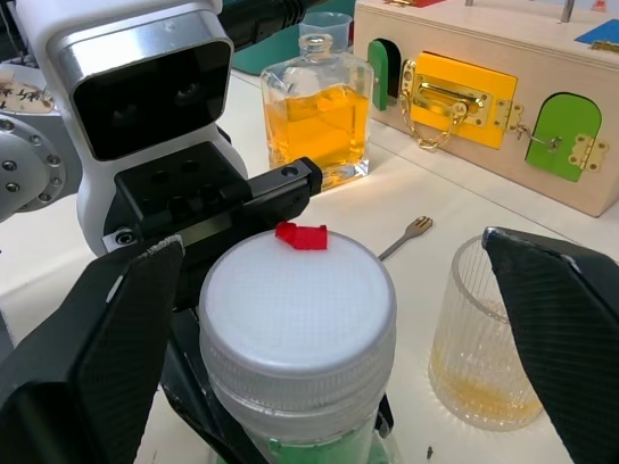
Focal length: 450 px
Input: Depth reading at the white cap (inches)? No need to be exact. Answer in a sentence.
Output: The estimated depth of the white cap from the camera is 4 inches.
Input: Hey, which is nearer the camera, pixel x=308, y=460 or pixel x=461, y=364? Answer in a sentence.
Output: For pixel x=308, y=460 versus pixel x=461, y=364, closer to the camera is pixel x=308, y=460.
